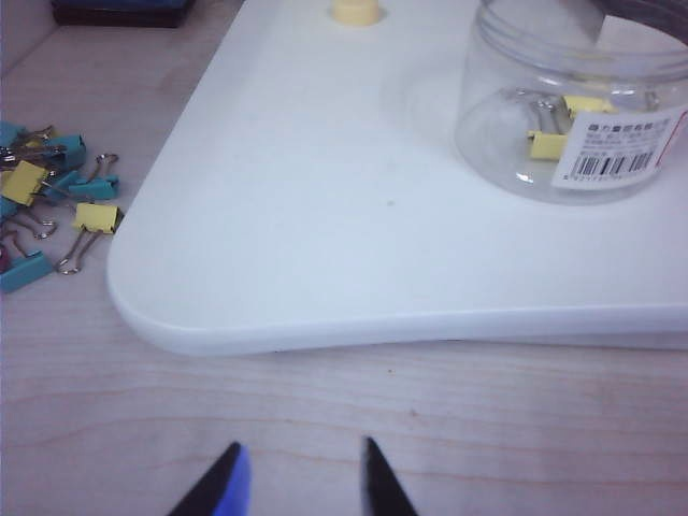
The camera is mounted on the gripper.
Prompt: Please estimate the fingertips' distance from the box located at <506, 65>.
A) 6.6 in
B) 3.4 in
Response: A

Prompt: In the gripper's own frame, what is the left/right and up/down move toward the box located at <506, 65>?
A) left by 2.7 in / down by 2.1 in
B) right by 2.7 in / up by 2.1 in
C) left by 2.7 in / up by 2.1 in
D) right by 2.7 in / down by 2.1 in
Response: B

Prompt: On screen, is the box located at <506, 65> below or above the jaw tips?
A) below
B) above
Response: B

